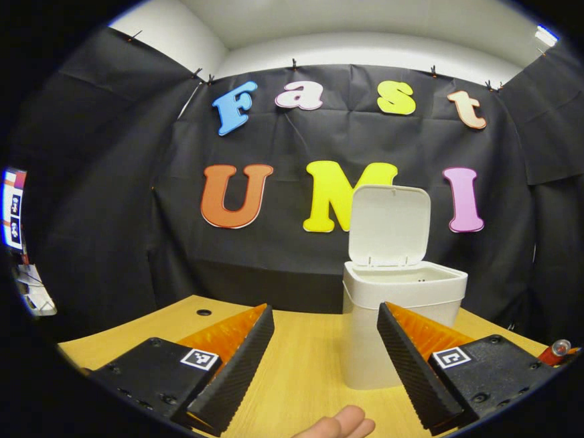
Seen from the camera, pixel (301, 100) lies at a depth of 0.87 metres.
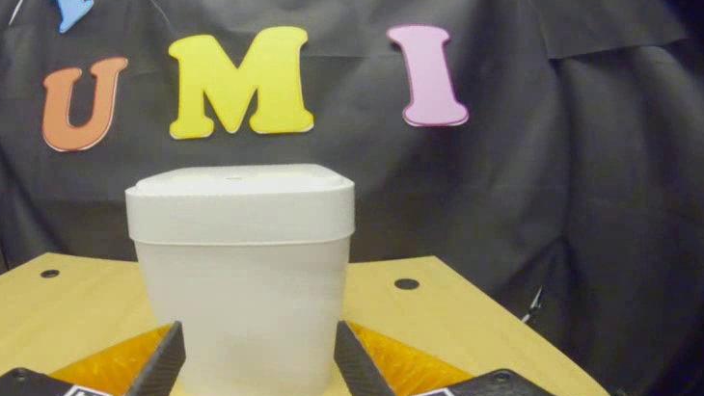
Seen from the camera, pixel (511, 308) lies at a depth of 0.83 metres.
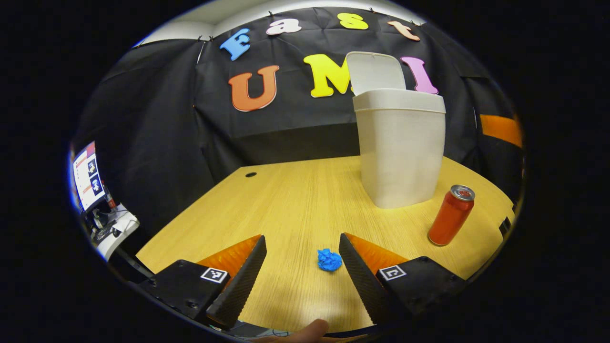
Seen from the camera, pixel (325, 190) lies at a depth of 0.42 metres.
